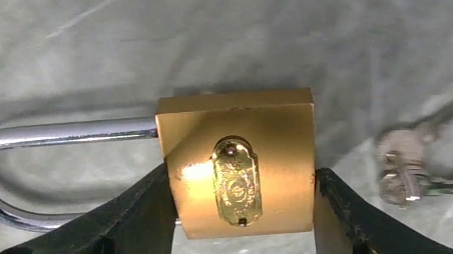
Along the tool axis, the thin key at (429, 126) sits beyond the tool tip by 10 mm.
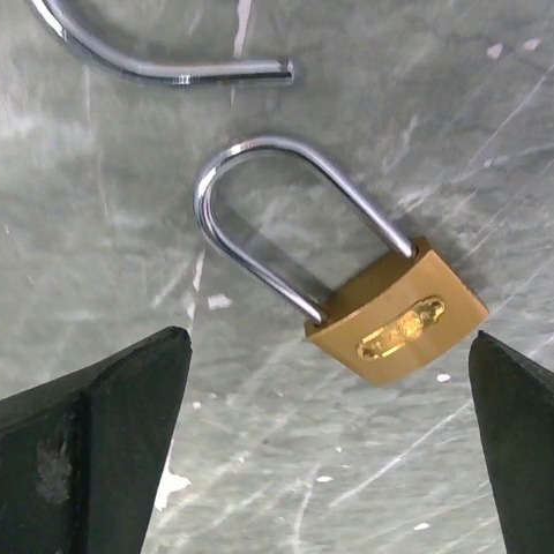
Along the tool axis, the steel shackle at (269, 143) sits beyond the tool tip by 43 mm.
